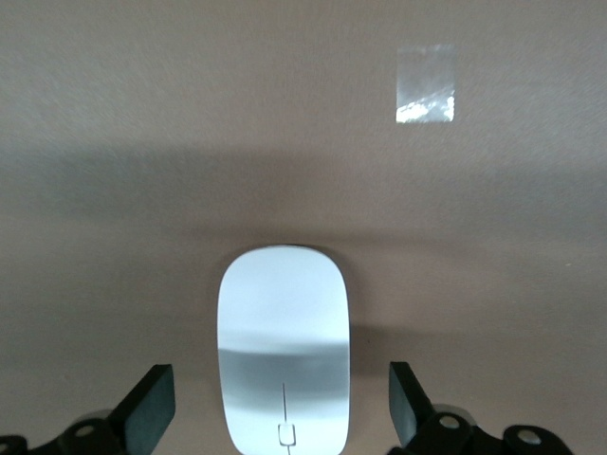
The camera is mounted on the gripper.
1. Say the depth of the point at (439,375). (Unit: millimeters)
181 millimeters.
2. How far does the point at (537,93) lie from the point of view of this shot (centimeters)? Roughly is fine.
15 centimeters.
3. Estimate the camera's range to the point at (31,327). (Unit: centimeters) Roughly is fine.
18 centimeters.
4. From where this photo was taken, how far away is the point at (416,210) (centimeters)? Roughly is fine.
16 centimeters.
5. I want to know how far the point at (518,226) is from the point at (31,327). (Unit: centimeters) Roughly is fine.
24 centimeters.
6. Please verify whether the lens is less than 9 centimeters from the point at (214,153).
No.
